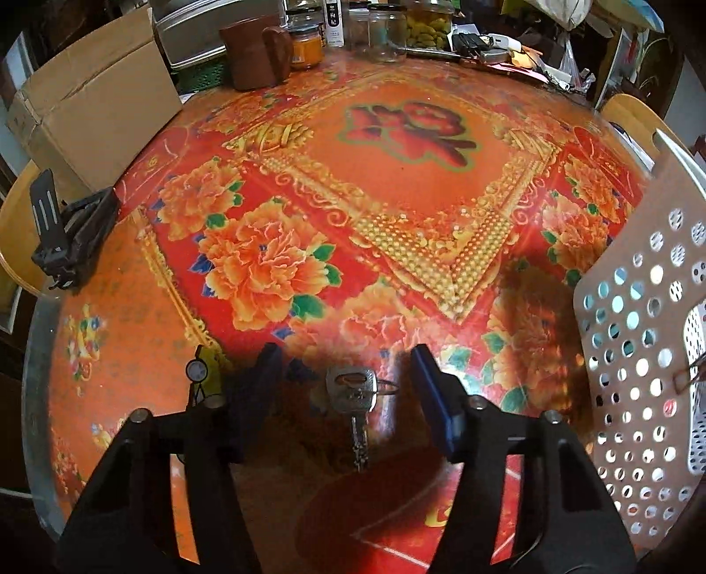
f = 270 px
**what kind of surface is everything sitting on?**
a table with a shiny red and orange floral cover

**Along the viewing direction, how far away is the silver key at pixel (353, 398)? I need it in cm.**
11.8cm

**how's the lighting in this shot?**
dim and uneven, with some glare

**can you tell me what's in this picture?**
a gripper is reaching toward a key on a table with a bright floral cover, with a cardboard box, a plastic basket, a mug and some jars around it.

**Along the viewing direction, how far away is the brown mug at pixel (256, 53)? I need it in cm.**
25.5cm

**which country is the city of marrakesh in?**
marrakesh is in morocco.

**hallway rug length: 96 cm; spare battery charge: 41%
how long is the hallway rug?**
the hallway rug is 96 cm long.

